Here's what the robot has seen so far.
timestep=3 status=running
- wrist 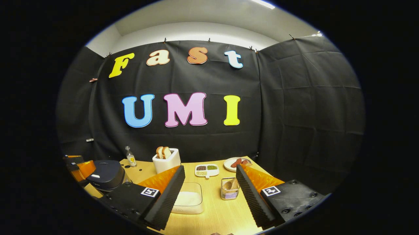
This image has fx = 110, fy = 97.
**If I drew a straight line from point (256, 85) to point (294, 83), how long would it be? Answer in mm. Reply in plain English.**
Roughly 447 mm in a straight line.

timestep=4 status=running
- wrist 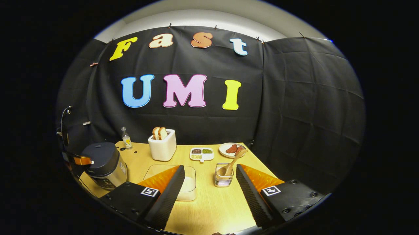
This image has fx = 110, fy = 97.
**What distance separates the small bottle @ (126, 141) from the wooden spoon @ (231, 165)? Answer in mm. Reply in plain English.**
Estimated: 732 mm.

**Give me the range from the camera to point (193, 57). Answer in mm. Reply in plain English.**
I'd estimate 756 mm.

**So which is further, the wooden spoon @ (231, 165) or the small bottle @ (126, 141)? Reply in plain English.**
My answer is the small bottle.

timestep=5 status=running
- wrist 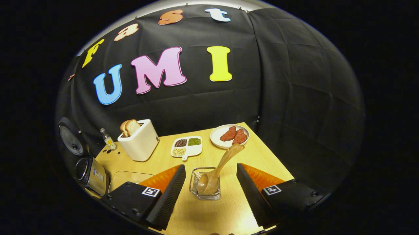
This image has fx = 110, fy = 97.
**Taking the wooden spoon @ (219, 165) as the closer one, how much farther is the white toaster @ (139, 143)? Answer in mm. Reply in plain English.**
Roughly 159 mm farther from the camera.

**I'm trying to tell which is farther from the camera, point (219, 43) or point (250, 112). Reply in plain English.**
Point (250, 112) is the more distant one.

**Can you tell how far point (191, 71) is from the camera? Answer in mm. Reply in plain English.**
That's 605 mm.

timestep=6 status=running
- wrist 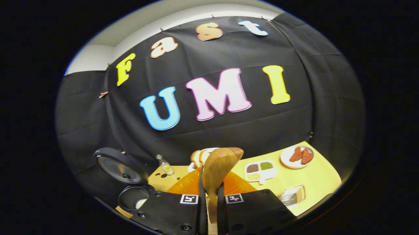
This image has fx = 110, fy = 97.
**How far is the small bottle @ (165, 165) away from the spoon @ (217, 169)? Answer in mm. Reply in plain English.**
Best guess: 646 mm.

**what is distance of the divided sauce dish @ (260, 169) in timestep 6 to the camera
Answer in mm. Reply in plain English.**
That's 443 mm.

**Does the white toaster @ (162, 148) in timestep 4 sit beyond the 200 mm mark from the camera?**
yes

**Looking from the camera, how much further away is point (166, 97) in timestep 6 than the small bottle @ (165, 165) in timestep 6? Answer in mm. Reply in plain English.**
I'd say 94 mm.

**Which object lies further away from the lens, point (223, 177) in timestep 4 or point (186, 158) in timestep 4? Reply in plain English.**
Point (186, 158) in timestep 4, by depth.

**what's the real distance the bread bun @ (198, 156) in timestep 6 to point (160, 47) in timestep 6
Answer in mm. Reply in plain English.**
Close to 943 mm.

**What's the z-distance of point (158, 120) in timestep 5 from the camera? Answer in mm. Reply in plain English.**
Approximately 680 mm.

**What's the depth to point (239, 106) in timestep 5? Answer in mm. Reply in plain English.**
The camera is 795 mm from point (239, 106) in timestep 5.

